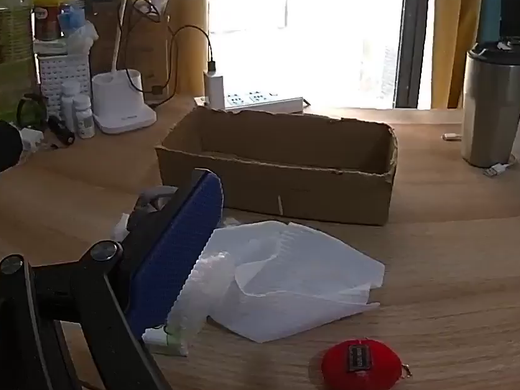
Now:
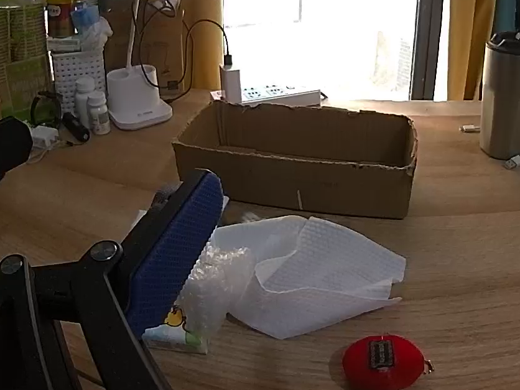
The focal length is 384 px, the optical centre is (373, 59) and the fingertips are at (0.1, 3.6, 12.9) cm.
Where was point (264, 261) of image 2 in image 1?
[243, 265]
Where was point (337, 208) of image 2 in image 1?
[317, 214]
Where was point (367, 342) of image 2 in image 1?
[345, 346]
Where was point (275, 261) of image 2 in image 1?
[254, 265]
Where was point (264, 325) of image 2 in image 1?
[242, 328]
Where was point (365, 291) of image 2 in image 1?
[343, 296]
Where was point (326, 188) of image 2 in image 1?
[306, 194]
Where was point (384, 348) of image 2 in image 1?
[362, 352]
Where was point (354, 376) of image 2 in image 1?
[332, 379]
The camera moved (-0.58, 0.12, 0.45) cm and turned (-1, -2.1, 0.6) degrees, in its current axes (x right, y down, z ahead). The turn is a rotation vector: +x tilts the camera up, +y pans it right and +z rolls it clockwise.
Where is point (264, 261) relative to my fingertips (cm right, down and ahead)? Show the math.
Match in image 1: (243, 265)
Lens distortion: too large to triangulate
Depth ≈ 23.1 cm
Right of the camera ≈ -7.5 cm
Down from the camera ≈ 13.9 cm
From the fingertips = (right, down, depth) - fingertips = (-7.5, 13.9, 23.1) - (0.1, 3.6, 12.9) = (-7.6, 10.3, 10.2) cm
Between the fingers? no
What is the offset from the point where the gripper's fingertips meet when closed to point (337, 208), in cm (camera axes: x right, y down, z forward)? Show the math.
Match in image 1: (317, 214)
Lens distortion: too large to triangulate
Depth ≈ 36.8 cm
Right of the camera ≈ -3.6 cm
Down from the camera ≈ 15.1 cm
From the fingertips = (right, down, depth) - fingertips = (-3.6, 15.1, 36.8) - (0.1, 3.6, 12.9) = (-3.7, 11.5, 23.9) cm
Between the fingers? no
